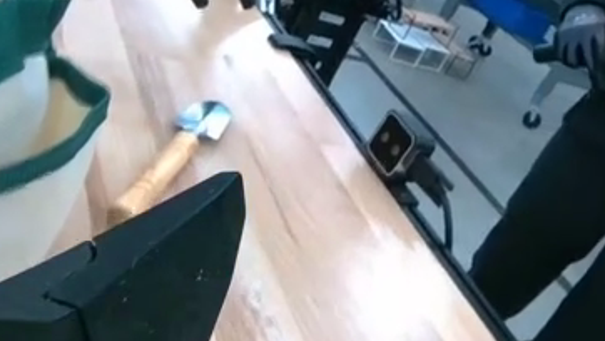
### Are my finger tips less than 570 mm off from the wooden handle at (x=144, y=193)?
yes

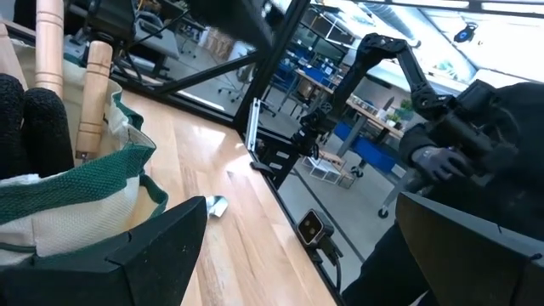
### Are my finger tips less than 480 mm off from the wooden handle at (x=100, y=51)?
yes

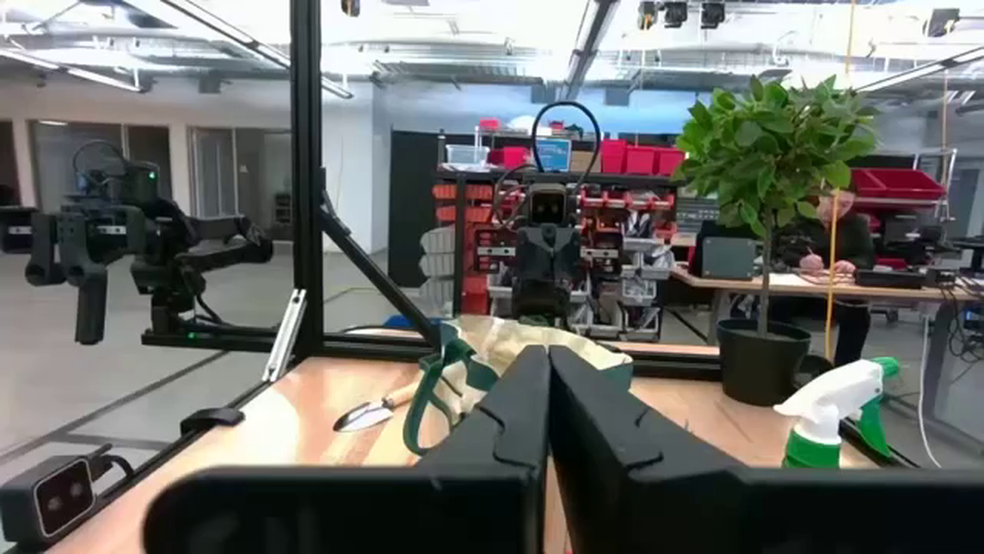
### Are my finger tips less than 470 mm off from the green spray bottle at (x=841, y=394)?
yes

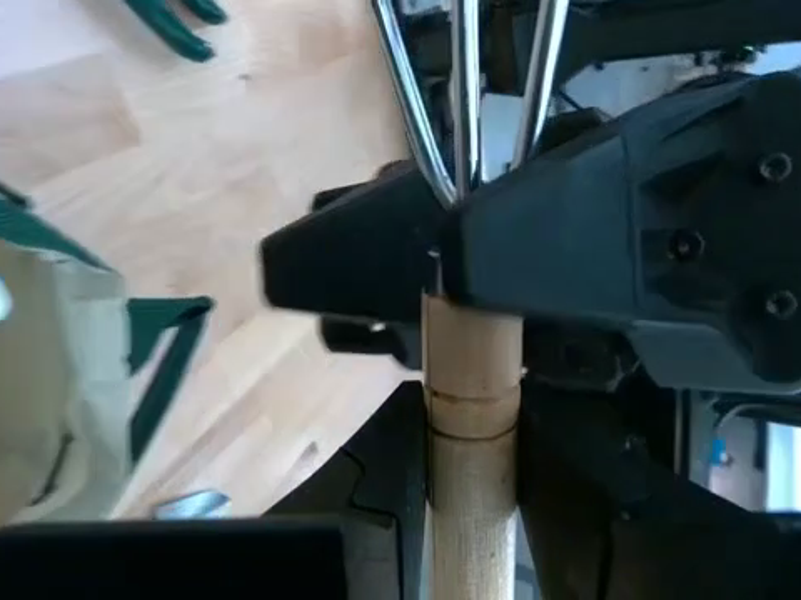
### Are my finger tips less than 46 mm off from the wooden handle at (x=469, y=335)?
yes

